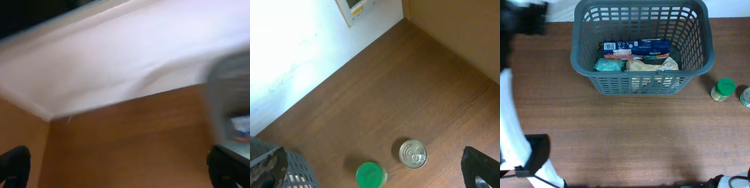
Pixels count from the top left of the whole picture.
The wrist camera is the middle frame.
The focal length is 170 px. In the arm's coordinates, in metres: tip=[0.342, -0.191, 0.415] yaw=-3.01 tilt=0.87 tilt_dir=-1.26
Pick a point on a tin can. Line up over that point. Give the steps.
Tin can: pixel (412, 153)
Going straight down, the gripper lands at: (407, 167)
Offset right in the image ≈ 0.017 m
Offset up in the image ≈ 0.034 m
Image right, in the arm's axes = (cos(yaw), sin(yaw)) = (cos(-3.01), sin(-3.01)) = (-0.991, -0.131)
Image up, in the arm's axes = (-sin(yaw), cos(yaw)) = (0.131, -0.991)
Move = offset right × image right + offset up × image up = 0.017 × (-0.991, -0.131) + 0.034 × (0.131, -0.991) = (-0.012, -0.036) m
Target = tip + move = (0.342, -0.191) + (-0.012, -0.036) = (0.330, -0.227) m
Distance to move = √((-0.012)² + (-0.036)²) = 0.038 m
Lined up already (within 0.02 m)? 0.038 ≥ 0.02, so no
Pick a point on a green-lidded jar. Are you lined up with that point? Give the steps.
Green-lidded jar: pixel (369, 175)
Going straight down, the gripper lands at: (407, 167)
Offset right in the image ≈ -0.092 m
Offset up in the image ≈ -0.019 m
Image right, in the arm's axes = (cos(yaw), sin(yaw)) = (cos(-3.01), sin(-3.01)) = (-0.991, -0.131)
Image up, in the arm's axes = (-sin(yaw), cos(yaw)) = (0.131, -0.991)
Move = offset right × image right + offset up × image up = -0.092 × (-0.991, -0.131) + (-0.019) × (0.131, -0.991) = (0.089, 0.031) m
Target = tip + move = (0.342, -0.191) + (0.089, 0.031) = (0.431, -0.160) m
Distance to move = √(0.089² + 0.031²) = 0.094 m
Lined up (within 0.02 m)? 0.094 ≥ 0.02, so no
